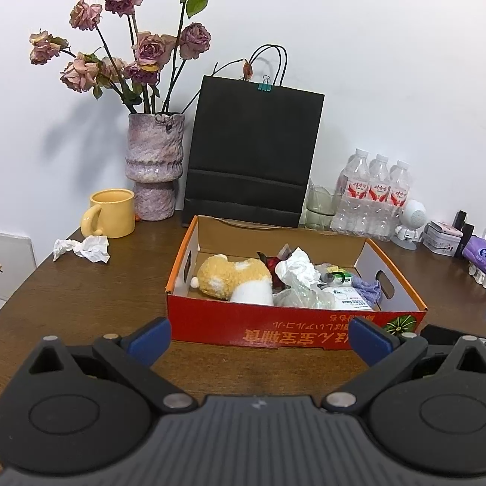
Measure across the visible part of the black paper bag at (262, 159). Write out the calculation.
True size ≈ 25.0 cm
Edges: (190, 149), (310, 167)
Size in the image = √((310 − 190)² + (167 − 149)²) = 121 px
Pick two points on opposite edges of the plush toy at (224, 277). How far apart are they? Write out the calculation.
True size ≈ 10.4 cm
Edges: (196, 274), (271, 284)
Size in the image = √((271 − 196)² + (284 − 274)²) = 76 px
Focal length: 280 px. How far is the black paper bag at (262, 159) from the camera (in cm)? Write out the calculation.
Distance = focal length × true size / size in the image = 280 × 25.0 / 121 = 57.9 cm
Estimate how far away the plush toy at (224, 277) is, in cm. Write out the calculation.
Distance = focal length × true size / size in the image = 280 × 10.4 / 76 = 38.3 cm
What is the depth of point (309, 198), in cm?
66.4
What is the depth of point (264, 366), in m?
0.30
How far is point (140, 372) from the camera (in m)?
0.07
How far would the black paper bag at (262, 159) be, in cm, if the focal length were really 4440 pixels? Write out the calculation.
Distance = focal length × true size / size in the image = 4440 × 25.0 / 121 = 917.4 cm
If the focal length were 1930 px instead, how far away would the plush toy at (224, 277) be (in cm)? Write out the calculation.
Distance = focal length × true size / size in the image = 1930 × 10.4 / 76 = 264.1 cm
